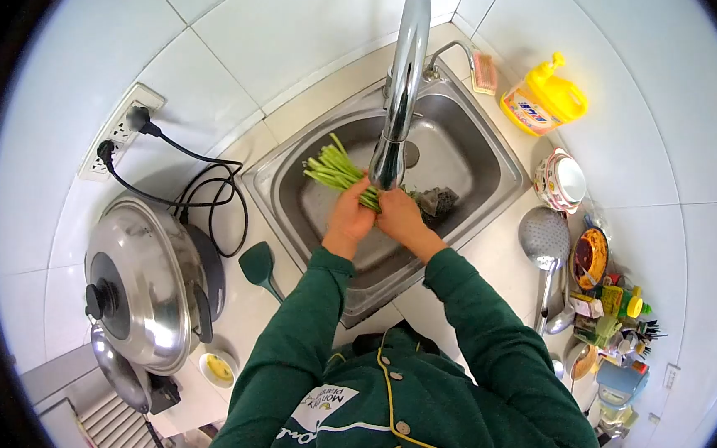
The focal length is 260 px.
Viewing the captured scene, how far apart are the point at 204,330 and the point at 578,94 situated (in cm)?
80.5

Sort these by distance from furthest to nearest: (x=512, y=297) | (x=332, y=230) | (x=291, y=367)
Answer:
1. (x=512, y=297)
2. (x=332, y=230)
3. (x=291, y=367)

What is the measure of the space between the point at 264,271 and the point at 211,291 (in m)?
0.150

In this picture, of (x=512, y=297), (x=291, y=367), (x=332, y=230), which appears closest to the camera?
(x=291, y=367)

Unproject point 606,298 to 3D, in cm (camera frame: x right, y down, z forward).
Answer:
(66.1, 20.2, 41.6)

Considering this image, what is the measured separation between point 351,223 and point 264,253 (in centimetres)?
23.5

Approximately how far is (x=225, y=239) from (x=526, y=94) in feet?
2.442

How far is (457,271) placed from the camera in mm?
328

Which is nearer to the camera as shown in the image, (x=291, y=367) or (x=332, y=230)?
(x=291, y=367)

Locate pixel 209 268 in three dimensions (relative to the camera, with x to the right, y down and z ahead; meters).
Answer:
(-0.344, 0.100, 0.510)

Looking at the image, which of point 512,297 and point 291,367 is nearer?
point 291,367

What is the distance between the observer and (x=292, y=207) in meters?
0.665

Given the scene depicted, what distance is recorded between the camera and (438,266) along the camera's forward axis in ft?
1.143

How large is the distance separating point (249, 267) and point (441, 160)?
0.587 meters

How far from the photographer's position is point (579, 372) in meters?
0.480

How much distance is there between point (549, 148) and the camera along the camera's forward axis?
1.688 ft

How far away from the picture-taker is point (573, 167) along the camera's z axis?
0.435 meters

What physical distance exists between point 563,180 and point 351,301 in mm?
563

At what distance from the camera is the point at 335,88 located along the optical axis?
1.713 feet

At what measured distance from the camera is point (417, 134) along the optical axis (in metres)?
0.693

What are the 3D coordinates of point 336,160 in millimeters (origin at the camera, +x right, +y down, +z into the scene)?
(-37, -104, 413)

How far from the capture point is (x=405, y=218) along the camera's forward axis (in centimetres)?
39.9
